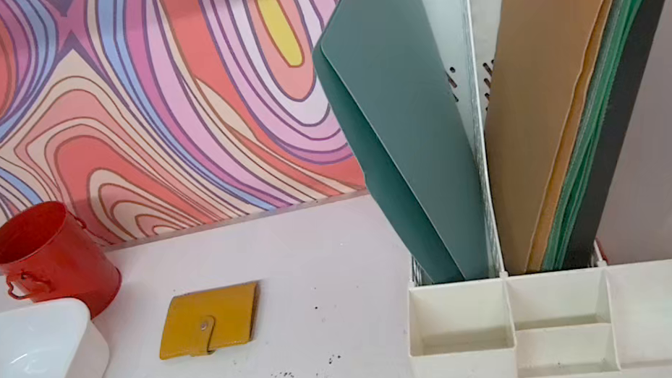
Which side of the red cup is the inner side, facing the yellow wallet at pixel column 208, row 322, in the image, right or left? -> Right.
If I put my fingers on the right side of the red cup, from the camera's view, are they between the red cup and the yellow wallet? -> Yes.
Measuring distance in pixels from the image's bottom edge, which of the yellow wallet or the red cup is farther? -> The red cup.
